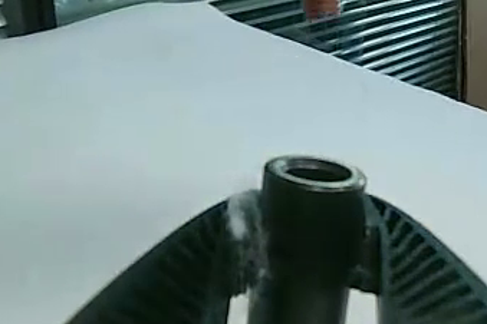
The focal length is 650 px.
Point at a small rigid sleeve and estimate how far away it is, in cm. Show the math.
Pixel: (306, 253)
Edge pixels: (254, 257), (361, 273)
Size in pixels = √((361 - 254)² + (273 - 257)²) = 108 px
Real size ≈ 2.1 cm
Depth = focal length · real size / size in pixels = 650 · 2.1 / 108 = 12.6 cm
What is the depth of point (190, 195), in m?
0.382
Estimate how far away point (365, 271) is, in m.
0.124
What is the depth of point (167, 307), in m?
0.098
